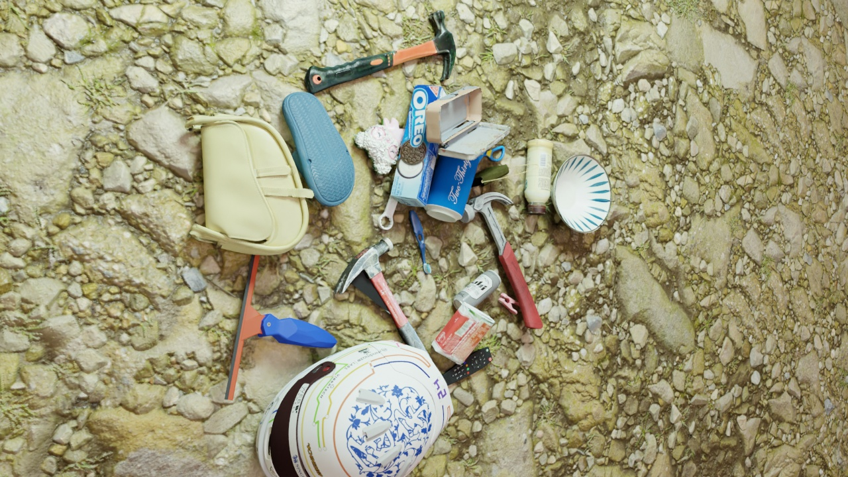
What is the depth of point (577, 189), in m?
1.343
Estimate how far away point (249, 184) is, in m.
0.945
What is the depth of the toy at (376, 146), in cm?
114.8
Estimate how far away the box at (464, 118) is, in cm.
116.1
